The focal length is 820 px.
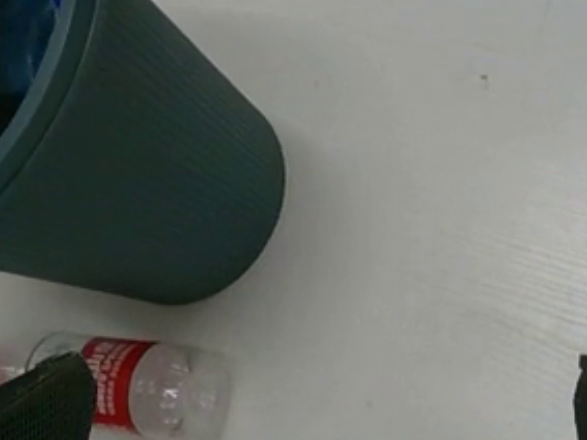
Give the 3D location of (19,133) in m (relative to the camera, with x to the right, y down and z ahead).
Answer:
(-0.114, -0.035, 0.355)

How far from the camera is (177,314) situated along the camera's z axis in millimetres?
592

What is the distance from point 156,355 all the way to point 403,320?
161 mm

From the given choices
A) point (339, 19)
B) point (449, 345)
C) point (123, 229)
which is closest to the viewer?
point (123, 229)

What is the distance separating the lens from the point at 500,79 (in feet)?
1.74

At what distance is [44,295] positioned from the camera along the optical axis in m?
0.66

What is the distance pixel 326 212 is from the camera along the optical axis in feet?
1.84

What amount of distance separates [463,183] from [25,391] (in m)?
0.42

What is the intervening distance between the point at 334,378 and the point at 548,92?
0.747 ft

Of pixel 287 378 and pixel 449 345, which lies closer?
pixel 449 345

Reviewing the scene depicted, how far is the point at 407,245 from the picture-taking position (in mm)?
523

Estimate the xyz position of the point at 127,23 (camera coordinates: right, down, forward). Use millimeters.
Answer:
(-78, -93, 405)

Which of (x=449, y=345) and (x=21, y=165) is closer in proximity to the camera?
(x=21, y=165)

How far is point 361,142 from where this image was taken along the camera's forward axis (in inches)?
22.19

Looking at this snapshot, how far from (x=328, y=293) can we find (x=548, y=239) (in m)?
0.15

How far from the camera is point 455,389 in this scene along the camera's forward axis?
1.572ft

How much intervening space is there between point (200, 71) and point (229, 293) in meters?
0.17

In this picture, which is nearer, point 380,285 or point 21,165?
point 21,165

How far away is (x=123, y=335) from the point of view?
60.9 centimetres

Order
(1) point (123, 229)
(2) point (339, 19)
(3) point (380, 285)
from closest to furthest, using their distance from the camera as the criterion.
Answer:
(1) point (123, 229) < (3) point (380, 285) < (2) point (339, 19)

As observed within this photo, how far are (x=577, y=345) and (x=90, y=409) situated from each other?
36.5 cm

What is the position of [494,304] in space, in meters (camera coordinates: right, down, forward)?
(0.123, 0.051, 0.484)

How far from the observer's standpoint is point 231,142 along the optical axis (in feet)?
1.69
